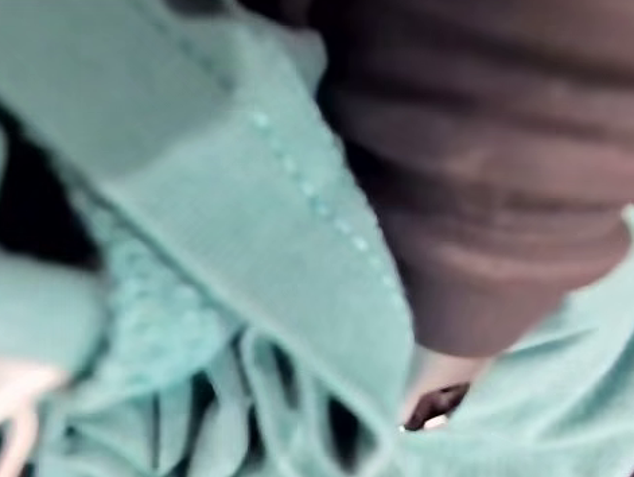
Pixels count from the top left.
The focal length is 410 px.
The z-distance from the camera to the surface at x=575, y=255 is 7.0 cm.
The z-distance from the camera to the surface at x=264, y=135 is 4.7 cm.
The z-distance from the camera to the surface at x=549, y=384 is 10.2 cm.
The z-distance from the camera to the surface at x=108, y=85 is 4.3 cm.
